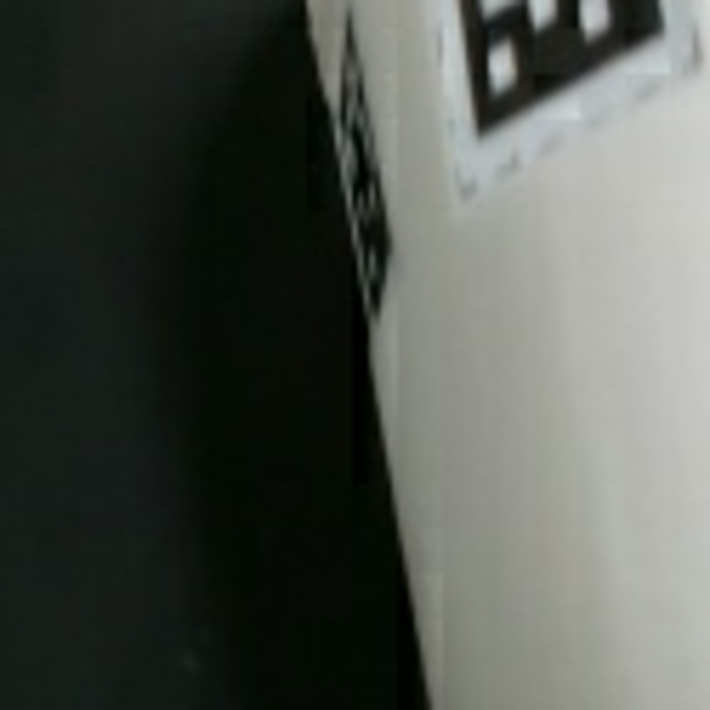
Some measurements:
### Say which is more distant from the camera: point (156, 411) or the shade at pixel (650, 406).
point (156, 411)

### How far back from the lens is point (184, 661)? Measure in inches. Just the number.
5.3

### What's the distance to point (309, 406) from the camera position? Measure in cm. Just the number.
14.9

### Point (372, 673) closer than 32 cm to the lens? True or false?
true

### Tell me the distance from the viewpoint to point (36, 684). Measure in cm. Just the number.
13.2

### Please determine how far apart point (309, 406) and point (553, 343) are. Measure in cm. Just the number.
6.5

